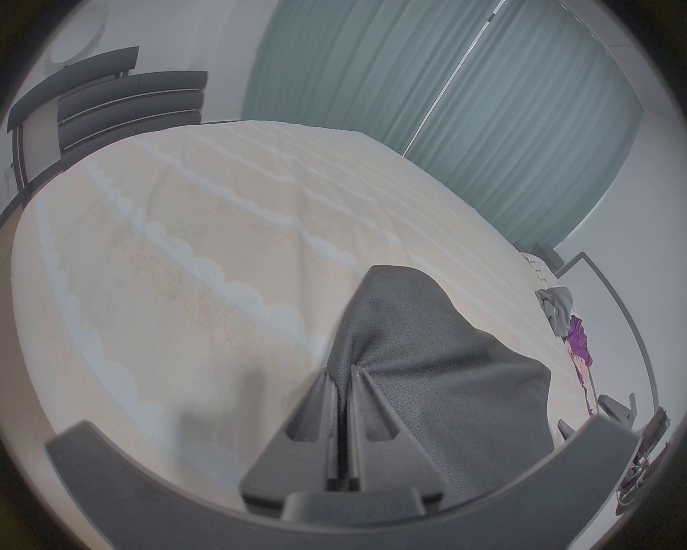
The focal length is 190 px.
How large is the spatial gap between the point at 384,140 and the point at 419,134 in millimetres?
273

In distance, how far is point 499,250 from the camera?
57.0 cm

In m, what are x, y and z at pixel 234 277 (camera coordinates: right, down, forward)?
(-0.064, 0.001, 0.100)

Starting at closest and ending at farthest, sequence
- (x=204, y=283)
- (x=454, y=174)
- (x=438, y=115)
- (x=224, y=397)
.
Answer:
(x=224, y=397), (x=204, y=283), (x=438, y=115), (x=454, y=174)

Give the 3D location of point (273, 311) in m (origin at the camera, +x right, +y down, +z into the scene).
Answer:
(-0.039, 0.020, 0.098)

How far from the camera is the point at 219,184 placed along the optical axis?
145mm

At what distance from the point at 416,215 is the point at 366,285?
0.24 metres

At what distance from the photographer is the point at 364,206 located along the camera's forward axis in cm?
23.8

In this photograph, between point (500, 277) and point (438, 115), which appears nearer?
point (500, 277)

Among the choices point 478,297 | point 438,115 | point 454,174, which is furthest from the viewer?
point 454,174

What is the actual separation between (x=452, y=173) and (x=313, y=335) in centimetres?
165.9

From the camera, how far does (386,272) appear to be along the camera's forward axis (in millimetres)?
147

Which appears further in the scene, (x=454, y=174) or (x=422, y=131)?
(x=454, y=174)

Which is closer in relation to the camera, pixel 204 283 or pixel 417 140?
pixel 204 283

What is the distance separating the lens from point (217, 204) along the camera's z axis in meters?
0.13

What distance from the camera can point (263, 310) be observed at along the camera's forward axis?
0.10 metres

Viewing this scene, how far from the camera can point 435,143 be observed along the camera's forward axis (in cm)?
113.0

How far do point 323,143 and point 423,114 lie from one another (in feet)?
4.04

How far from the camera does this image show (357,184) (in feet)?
0.94

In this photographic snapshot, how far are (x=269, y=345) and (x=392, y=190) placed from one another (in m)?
0.37

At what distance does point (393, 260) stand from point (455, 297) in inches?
3.79

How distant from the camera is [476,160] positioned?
42.76 inches

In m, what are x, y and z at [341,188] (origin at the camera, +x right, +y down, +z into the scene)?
(-0.002, -0.121, 0.246)
